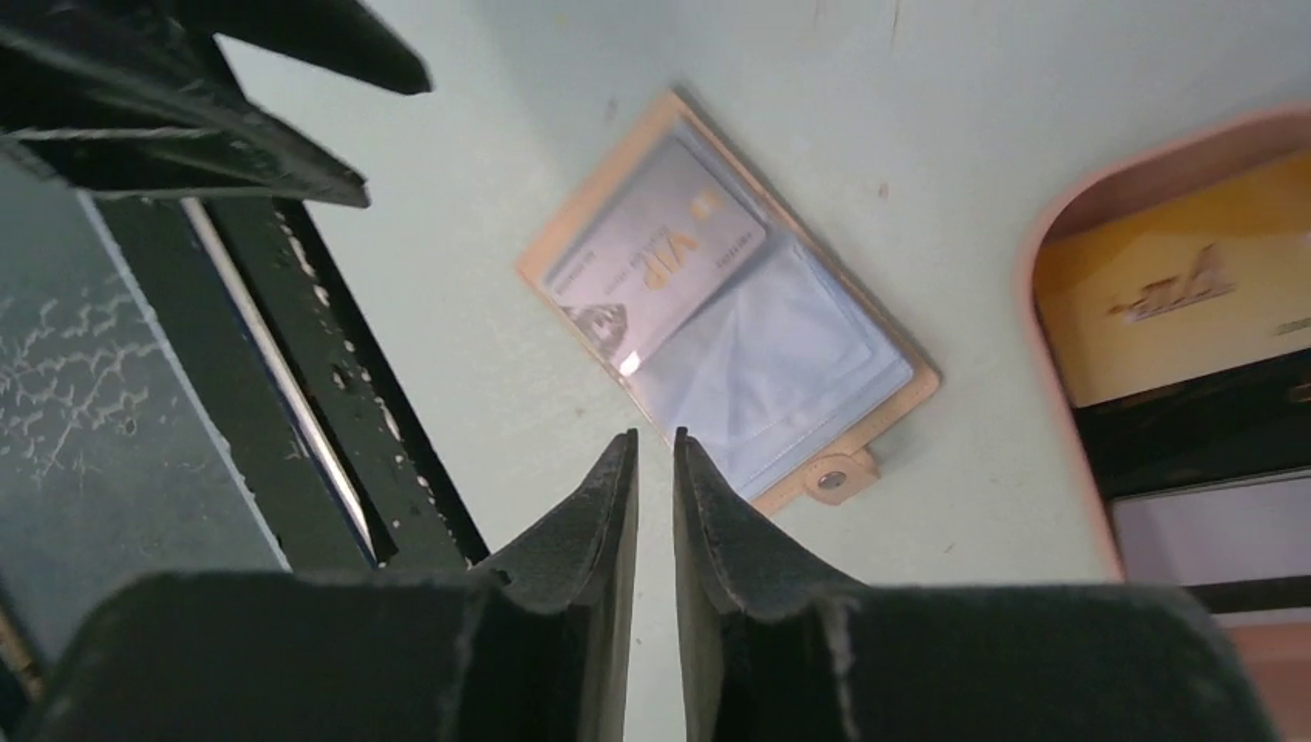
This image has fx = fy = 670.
Which word should not go in the gap of 'in real life, the card holder at pixel (753, 351) is ___ than the pale VIP credit card at pixel (676, 235)', bigger or smaller?
Smaller.
Would the card holder at pixel (753, 351) slide through a gap that the pale VIP credit card at pixel (676, 235) only barely fits through?
No.
